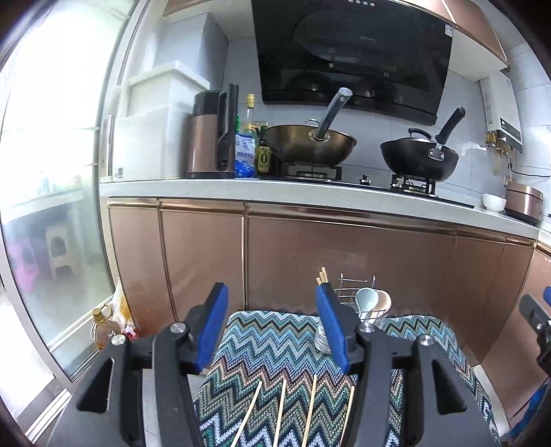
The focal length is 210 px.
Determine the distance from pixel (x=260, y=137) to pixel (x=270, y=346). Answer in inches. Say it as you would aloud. Thirty-two inches.
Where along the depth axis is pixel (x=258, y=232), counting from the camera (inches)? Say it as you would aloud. Twenty inches.
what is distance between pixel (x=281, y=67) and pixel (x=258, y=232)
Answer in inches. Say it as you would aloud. Thirty inches.
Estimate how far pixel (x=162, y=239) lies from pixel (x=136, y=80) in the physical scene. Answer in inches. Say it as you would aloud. Twenty-one inches.
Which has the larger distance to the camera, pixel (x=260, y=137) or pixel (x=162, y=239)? Pixel (x=260, y=137).
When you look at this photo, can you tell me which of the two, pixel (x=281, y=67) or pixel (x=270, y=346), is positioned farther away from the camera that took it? Pixel (x=281, y=67).
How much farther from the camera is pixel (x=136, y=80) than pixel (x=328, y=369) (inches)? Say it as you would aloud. Four inches.
